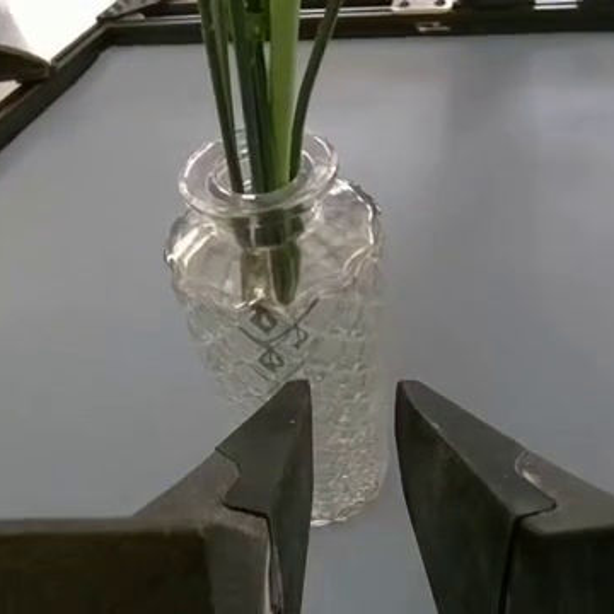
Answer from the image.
<question>the vase less than 1.6 centimetres from the end effector fingertips</question>
<answer>No</answer>
